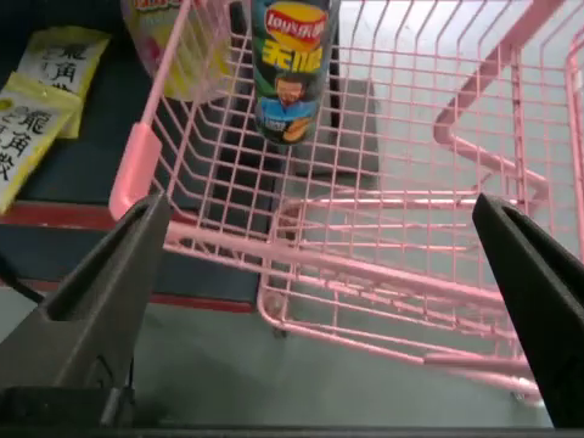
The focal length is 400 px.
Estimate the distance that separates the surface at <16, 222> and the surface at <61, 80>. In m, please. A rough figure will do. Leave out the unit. 0.21
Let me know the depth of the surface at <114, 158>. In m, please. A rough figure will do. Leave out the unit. 0.54
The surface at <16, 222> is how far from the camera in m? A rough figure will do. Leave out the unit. 0.55
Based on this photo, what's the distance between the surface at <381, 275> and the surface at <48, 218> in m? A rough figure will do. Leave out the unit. 0.50
